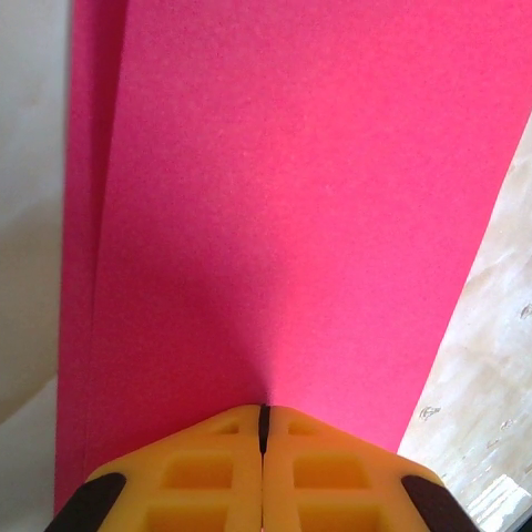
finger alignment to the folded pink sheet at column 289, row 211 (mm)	4 right, 48 up
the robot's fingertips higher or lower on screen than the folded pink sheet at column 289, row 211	lower
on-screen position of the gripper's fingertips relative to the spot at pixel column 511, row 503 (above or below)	above
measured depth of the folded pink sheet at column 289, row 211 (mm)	74
